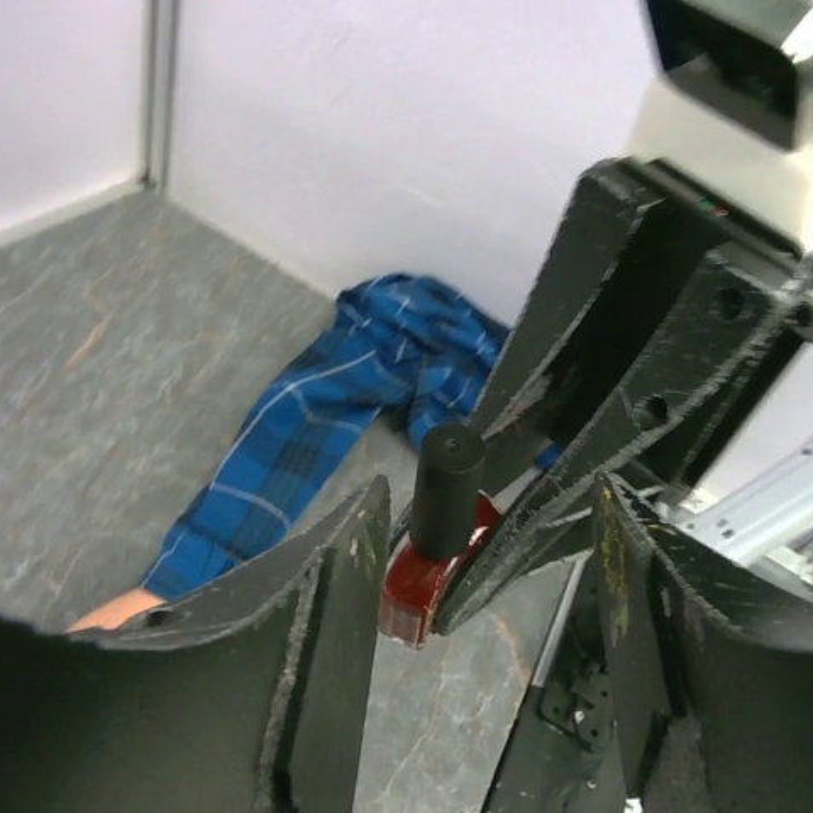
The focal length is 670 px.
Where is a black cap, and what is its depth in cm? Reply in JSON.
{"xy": [453, 449], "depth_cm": 14.5}
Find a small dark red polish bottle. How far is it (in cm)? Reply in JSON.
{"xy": [453, 515], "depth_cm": 15.2}
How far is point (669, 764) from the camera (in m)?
0.065
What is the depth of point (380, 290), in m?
0.743
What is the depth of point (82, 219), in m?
0.778
